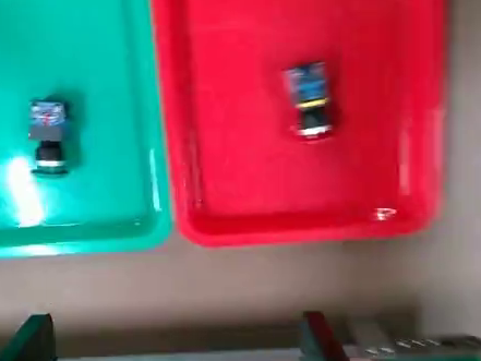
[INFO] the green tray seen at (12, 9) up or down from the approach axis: up
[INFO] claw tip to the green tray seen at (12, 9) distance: 15.4 inches
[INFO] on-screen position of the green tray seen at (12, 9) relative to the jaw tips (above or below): above
